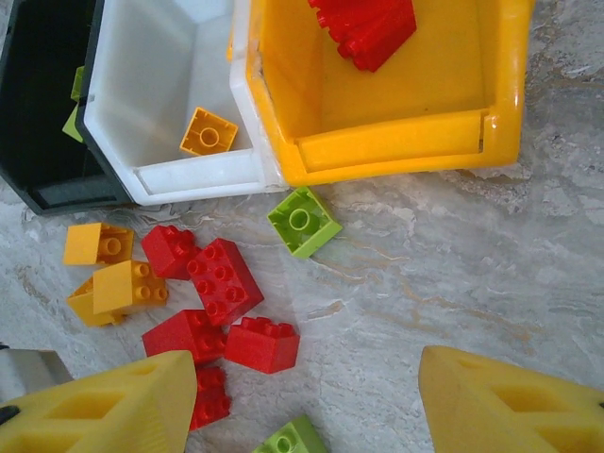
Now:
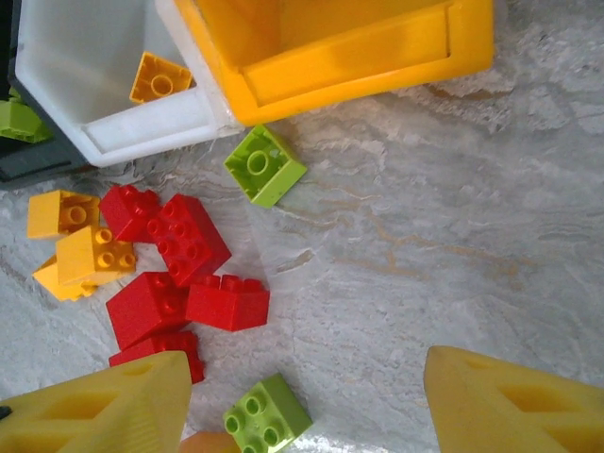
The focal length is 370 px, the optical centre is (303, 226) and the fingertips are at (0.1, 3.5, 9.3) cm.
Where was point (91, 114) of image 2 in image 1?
[141, 158]
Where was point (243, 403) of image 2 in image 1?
[273, 441]
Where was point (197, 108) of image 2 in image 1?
[250, 167]
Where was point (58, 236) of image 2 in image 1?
[95, 266]
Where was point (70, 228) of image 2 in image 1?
[106, 259]
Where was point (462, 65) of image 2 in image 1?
[491, 159]
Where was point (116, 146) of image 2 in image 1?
[164, 190]
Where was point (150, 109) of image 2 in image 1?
[203, 162]
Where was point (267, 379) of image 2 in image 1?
[295, 419]
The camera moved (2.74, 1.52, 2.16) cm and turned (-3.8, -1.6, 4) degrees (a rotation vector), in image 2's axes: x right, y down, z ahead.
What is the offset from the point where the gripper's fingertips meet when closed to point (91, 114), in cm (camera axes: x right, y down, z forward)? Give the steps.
Same point in image 1: (141, 158)
Lens distortion: small
With the camera's turn undone = (141, 158) rotated by (3.8, 1.6, -4) degrees = (146, 144)
Shift in x = 146 − 91 = 55 px
Pixels from centre = 146 − 303 = -157 px
Depth = (focal length × move right − pixels from centre × move ahead) / shift = (370 × 2.74 − (-157) × 2.16) / 55 = (1013.8 − (-339.12)) / 55 = 1352.92 / 55 = 24.6 cm
Right of the camera ≈ -14.3 cm
Down from the camera ≈ -7.5 cm
From the fingertips = (right, down, depth) − fingertips = (-14.3, -7.5, 24.6) − (0.1, 3.5, 9.3) = (-14.4, -11.0, 15.3) cm
Between the fingers? no
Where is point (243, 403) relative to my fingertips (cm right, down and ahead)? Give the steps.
Same point in image 1: (273, 441)
Lens distortion: small
With the camera's turn undone = (273, 441) rotated by (3.8, 1.6, -4) degrees = (298, 410)
Shift in x = 298 − 243 = 55 px
Pixels from centre = 298 − 303 = -5 px
Depth = (focal length × move right − pixels from centre × move ahead) / shift = (370 × 2.74 − (-5) × 2.16) / 55 = (1013.8 − (-10.8)) / 55 = 1024.6 / 55 = 18.6 cm
Right of the camera = (x − centre x) × depth / focal length = (243 − 303) × 18.6 / 370 = -3.0 cm
Down from the camera = (y − centre y) × depth / focal length = (403 − 226) × 18.6 / 370 = 8.9 cm
From the fingertips = (right, down, depth) − fingertips = (-3.0, 8.9, 18.6) − (0.1, 3.5, 9.3) = (-3.1, 5.4, 9.3) cm
Between the fingers? no
